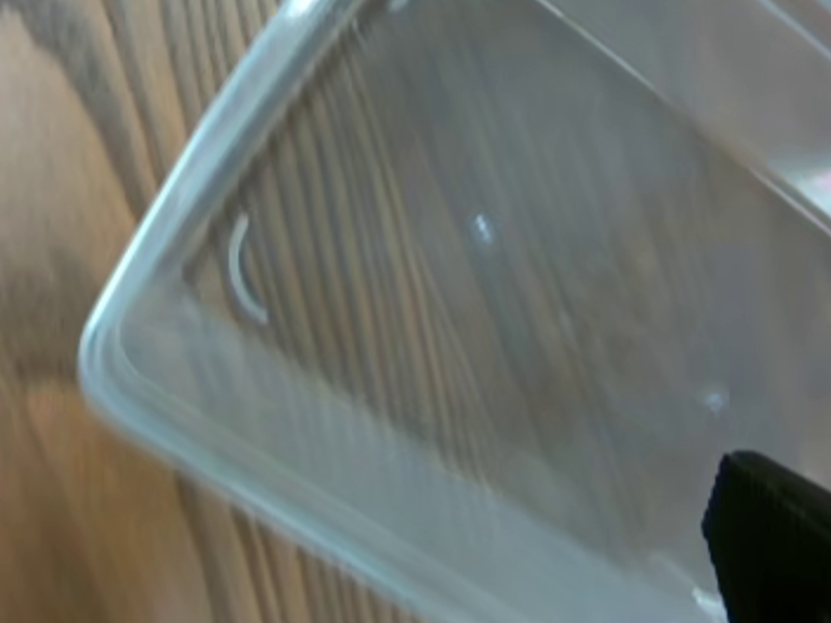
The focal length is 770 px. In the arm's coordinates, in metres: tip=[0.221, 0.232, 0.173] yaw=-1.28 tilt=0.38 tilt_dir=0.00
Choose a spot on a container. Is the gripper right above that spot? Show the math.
Container: at (596, 227)
Spot straight below the gripper: (290, 261)
Error right in the picture: about 0.116 m
Error up in the picture: about 0.012 m
Picture right, in the arm's axes = (cos(yaw), sin(yaw)) = (cos(-1.28), sin(-1.28)) = (0.287, -0.958)
Picture up, in the arm's axes = (-sin(yaw), cos(yaw)) = (0.958, 0.287)
Move = error right * picture right + error up * picture up = 0.116 * (0.287, -0.958) + 0.012 * (0.958, 0.287) = (0.045, -0.108) m
Goal = tip + move = (0.221, 0.232) + (0.045, -0.108) = (0.266, 0.124) m
Distance to move = sqrt(0.045^2 + (-0.108)^2) = 0.117 m
Lined up (within 0.02 m)? 0.117 >= 0.02, so no
